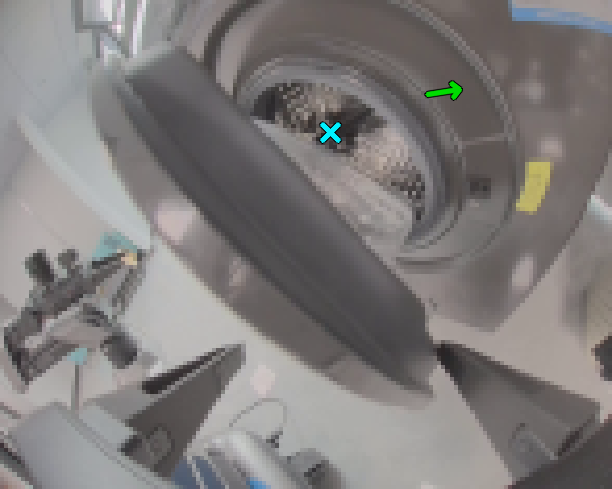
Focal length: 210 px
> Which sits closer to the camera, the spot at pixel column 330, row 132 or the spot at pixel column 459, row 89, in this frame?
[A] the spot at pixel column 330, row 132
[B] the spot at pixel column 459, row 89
[B] the spot at pixel column 459, row 89
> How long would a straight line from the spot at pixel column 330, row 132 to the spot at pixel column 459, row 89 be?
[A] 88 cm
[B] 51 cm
[B] 51 cm
